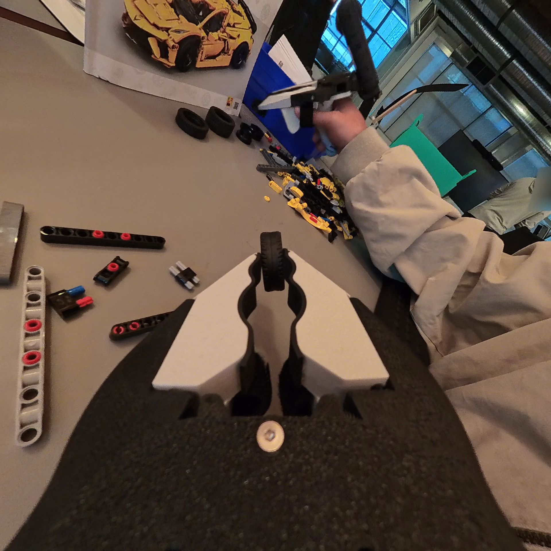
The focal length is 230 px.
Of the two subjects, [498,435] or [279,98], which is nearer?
[498,435]

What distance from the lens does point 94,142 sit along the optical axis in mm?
210

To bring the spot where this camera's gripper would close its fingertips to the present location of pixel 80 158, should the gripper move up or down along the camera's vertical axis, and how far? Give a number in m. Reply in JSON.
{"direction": "up", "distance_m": 0.082}

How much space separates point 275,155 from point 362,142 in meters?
0.158

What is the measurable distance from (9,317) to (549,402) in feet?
1.328

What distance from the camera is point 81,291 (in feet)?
0.446

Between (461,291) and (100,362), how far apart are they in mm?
454

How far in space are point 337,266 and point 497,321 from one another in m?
0.222

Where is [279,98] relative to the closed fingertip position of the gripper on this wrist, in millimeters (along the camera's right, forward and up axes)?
(6, 229, 278)

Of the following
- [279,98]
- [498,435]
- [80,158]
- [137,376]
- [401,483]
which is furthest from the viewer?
[279,98]

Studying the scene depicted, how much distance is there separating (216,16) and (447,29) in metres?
7.056

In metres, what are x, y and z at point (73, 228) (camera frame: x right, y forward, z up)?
(-0.131, 0.149, 0.030)

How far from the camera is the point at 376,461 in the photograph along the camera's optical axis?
46 mm

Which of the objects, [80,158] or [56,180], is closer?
[56,180]

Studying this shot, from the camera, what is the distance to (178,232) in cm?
21.1

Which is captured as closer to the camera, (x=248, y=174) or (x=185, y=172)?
(x=185, y=172)

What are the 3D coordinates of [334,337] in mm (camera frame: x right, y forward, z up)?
(20, 78, -21)

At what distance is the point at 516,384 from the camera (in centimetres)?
23.7

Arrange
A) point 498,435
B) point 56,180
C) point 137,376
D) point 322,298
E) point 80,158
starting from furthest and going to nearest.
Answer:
point 498,435 → point 80,158 → point 56,180 → point 322,298 → point 137,376

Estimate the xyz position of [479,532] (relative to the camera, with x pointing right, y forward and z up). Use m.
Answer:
(0.034, 0.038, -0.042)

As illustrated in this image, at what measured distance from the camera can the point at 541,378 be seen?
0.226 metres

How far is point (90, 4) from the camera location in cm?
21.9

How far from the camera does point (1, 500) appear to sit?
3.46 inches

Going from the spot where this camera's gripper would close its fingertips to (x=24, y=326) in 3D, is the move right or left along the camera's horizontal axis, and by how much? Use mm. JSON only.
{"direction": "left", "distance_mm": 120}

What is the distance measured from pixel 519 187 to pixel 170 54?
361.5 cm

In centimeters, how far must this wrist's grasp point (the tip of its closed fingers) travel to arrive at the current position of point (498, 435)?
28.7

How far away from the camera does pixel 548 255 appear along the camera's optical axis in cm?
30.0
